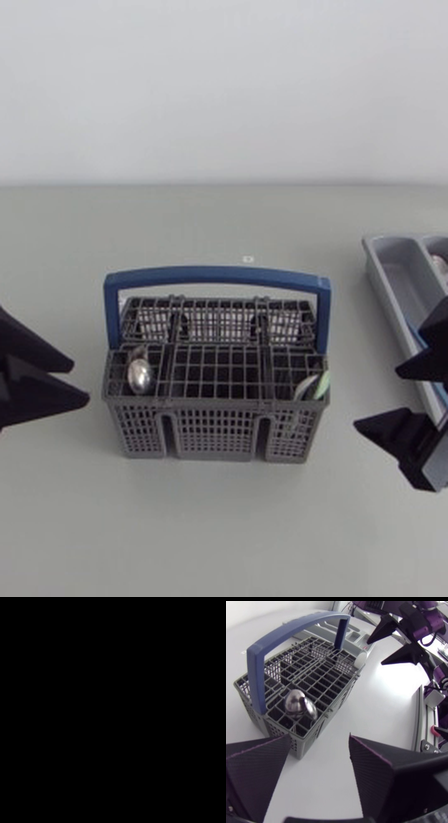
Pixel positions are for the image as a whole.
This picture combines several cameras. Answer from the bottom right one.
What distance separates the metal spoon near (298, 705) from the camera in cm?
16.2
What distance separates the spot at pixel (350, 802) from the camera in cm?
23.4
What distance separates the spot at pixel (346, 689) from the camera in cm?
23.9
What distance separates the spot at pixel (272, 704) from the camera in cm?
17.7
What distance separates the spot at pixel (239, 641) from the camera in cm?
40.3
